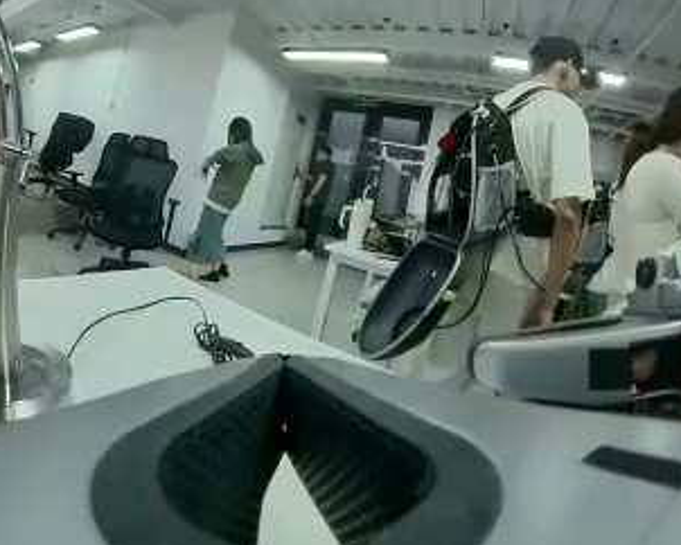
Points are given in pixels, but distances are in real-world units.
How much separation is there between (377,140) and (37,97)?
570.8cm

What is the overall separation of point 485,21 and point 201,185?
3091 mm

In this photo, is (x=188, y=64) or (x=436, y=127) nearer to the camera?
(x=188, y=64)

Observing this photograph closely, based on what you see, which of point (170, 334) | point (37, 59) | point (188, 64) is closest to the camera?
point (170, 334)

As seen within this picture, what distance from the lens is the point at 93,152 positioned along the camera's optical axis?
136.69 inches

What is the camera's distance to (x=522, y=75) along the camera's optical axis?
10.624 ft

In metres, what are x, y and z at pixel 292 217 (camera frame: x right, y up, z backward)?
(-0.738, 0.842, -5.174)

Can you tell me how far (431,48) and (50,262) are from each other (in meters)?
3.904

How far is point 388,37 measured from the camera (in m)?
2.943

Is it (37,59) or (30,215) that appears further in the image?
(37,59)

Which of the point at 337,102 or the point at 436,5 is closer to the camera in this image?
the point at 436,5

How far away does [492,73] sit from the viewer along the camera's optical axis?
334.0 cm

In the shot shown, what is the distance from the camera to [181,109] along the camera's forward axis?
3017 mm

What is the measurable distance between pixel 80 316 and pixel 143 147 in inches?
93.19

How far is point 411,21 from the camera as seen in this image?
2.696 m

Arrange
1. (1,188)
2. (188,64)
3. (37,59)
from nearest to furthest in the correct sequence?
(1,188)
(188,64)
(37,59)

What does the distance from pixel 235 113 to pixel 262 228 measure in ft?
5.661

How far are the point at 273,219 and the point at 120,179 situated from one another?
8.644ft

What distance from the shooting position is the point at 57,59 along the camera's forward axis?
355.0cm

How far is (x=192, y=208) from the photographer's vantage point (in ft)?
10.329

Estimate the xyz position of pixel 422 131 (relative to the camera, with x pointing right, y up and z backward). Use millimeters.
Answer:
(1173, 1870, -4386)

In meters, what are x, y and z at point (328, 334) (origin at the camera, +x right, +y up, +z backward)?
(-0.084, -0.451, -2.514)

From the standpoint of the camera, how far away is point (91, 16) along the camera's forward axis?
287.9 cm
